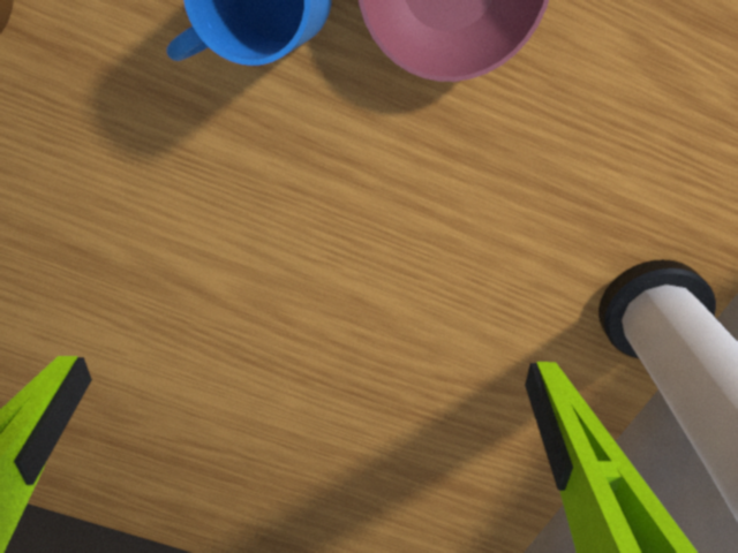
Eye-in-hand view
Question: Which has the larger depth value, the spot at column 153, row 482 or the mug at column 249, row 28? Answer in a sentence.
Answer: The spot at column 153, row 482 is the farther one.

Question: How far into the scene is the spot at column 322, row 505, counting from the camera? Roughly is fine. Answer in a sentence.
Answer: The spot at column 322, row 505 sits about 63 centimetres away.

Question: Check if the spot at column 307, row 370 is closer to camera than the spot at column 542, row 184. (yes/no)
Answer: no

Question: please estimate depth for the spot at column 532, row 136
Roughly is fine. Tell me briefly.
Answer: Roughly 43 centimetres.

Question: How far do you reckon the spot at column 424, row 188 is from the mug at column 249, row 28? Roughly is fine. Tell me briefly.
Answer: Looks like 17 centimetres.

